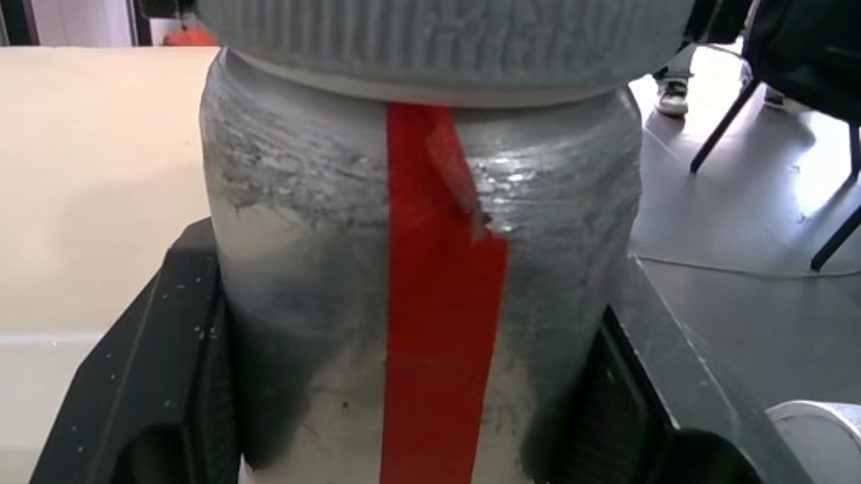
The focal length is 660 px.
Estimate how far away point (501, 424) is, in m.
0.07
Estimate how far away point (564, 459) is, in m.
0.07
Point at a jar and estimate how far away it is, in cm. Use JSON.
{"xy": [419, 338], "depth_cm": 5.9}
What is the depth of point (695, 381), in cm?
6.0
